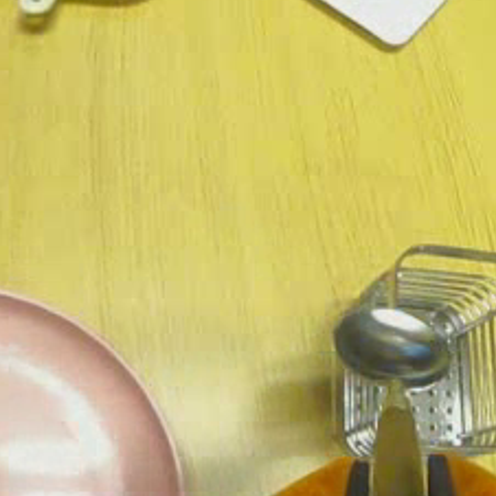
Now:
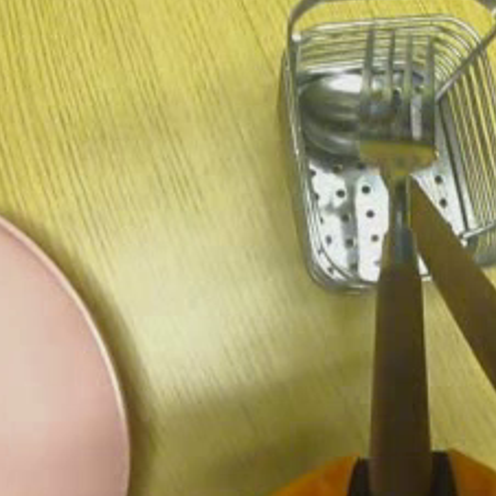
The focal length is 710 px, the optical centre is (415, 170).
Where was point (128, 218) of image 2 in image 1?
[201, 378]
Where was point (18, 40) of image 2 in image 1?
[137, 212]
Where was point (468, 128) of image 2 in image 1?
[483, 358]
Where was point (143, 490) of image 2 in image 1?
out of view
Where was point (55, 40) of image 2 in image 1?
[168, 222]
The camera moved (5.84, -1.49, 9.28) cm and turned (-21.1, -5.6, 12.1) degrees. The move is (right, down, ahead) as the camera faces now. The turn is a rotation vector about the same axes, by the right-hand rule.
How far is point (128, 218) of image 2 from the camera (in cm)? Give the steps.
In image 1: (201, 378)
Lens distortion: too large to triangulate
Depth ≈ 27.7 cm
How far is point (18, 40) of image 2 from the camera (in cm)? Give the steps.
In image 1: (137, 212)
Lens distortion: too large to triangulate
Depth ≈ 28.4 cm
